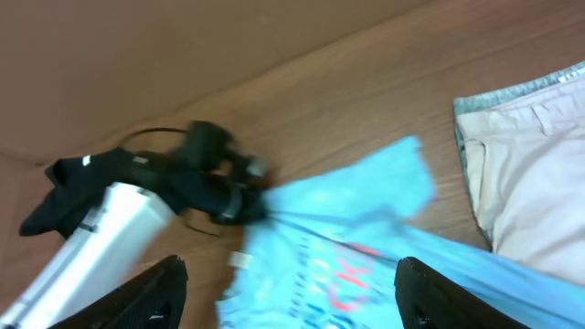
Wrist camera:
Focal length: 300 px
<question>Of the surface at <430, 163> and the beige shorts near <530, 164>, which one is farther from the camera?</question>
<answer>The surface at <430, 163>.</answer>
